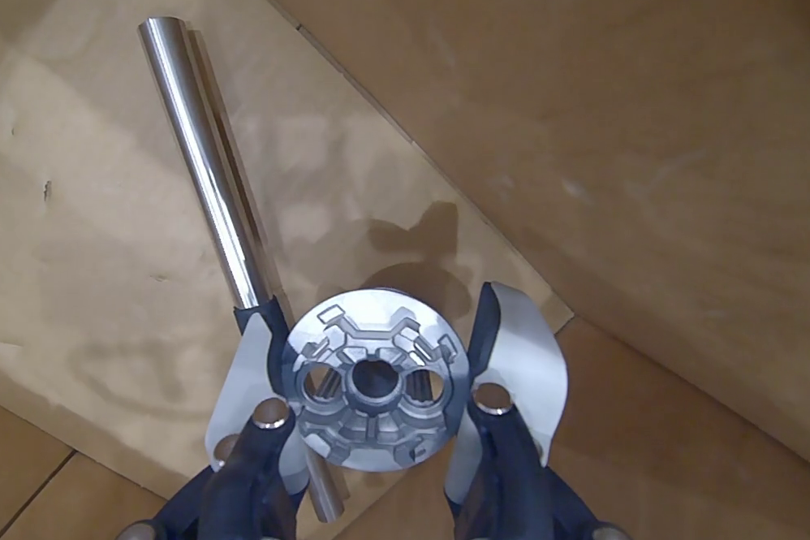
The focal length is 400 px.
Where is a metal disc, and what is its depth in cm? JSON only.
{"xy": [372, 387], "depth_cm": 10.6}
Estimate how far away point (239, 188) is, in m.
0.151
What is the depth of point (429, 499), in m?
0.188
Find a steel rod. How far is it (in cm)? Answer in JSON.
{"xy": [205, 144], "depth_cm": 13.5}
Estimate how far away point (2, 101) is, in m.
0.139
